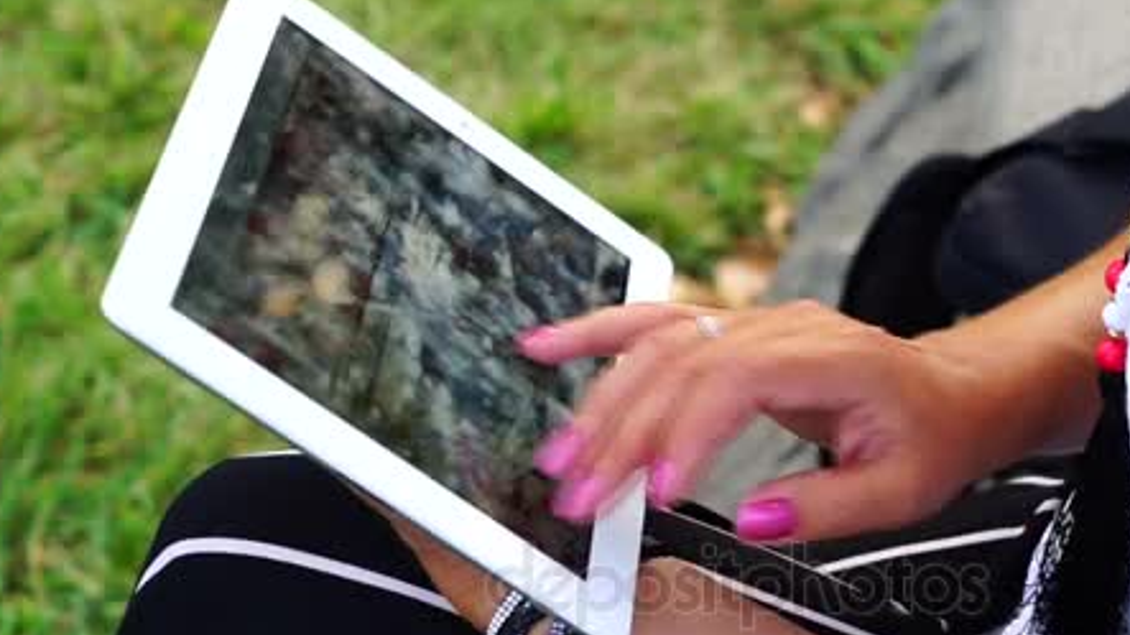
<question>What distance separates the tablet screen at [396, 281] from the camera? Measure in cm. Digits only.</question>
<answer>96.9</answer>
